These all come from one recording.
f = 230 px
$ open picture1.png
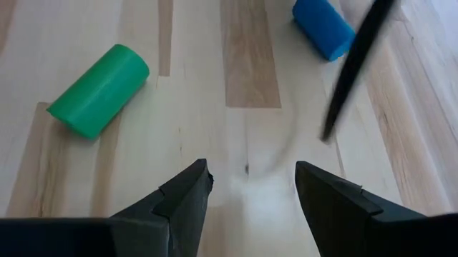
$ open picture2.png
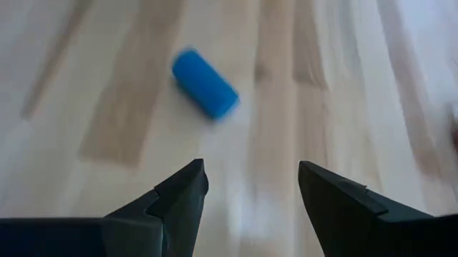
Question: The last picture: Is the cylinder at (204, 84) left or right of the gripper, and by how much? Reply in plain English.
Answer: About 3.4 cm left, I think.

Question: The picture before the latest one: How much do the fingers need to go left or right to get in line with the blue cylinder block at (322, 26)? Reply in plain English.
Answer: About 6.9 cm right.

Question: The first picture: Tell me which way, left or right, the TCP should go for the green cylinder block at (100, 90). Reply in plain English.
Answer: Left, judging by the image.

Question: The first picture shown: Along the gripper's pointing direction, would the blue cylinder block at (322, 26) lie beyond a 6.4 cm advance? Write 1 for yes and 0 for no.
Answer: 1

